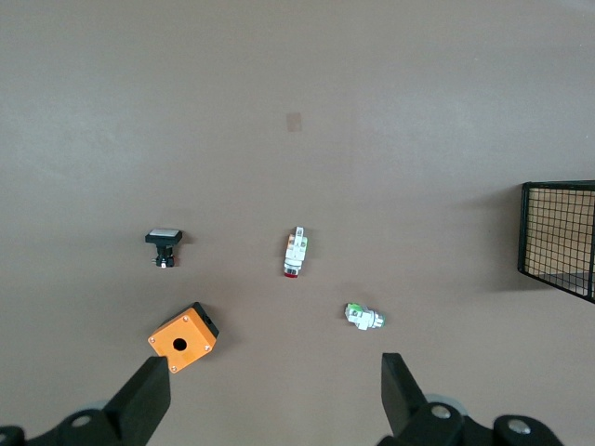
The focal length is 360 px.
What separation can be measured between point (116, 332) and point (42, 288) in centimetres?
14.4

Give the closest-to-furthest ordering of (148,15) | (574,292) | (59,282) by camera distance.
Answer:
(574,292), (148,15), (59,282)

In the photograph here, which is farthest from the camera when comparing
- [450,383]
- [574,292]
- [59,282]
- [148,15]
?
[450,383]

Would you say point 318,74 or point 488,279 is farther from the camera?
point 488,279

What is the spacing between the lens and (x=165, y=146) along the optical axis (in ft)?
1.908

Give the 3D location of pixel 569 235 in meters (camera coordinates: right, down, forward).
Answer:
(0.400, 0.013, 0.531)

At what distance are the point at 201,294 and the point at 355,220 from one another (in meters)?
0.293

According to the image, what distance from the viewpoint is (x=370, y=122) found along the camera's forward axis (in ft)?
1.920

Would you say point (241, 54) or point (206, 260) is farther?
point (206, 260)

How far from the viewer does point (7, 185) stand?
58.3 cm

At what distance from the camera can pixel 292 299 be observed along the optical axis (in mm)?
627

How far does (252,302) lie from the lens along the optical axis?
625mm

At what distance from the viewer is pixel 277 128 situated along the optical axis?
1.911 ft

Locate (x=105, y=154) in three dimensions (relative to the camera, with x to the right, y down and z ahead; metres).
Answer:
(-0.316, -0.117, 0.580)

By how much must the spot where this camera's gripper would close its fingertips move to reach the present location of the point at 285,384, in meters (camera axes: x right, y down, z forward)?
(-0.016, 0.223, 0.486)

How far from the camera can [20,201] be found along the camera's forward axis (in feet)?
1.925

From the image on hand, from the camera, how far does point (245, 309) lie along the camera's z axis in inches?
24.68

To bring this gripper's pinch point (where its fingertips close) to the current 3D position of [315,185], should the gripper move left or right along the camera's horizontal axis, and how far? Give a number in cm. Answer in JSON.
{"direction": "right", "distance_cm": 3.5}

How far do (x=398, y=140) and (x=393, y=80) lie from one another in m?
0.096

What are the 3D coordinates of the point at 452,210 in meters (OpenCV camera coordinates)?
(0.258, -0.028, 0.611)

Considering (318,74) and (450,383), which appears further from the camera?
(450,383)

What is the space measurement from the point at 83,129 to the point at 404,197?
21.10 inches

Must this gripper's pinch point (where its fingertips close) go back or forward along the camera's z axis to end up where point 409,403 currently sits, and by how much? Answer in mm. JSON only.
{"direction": "back", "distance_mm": 50}

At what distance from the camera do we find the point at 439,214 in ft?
2.007

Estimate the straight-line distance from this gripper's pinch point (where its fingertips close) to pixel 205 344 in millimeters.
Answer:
438

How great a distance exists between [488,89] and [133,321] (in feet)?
2.346

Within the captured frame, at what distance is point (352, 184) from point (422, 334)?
0.297 meters
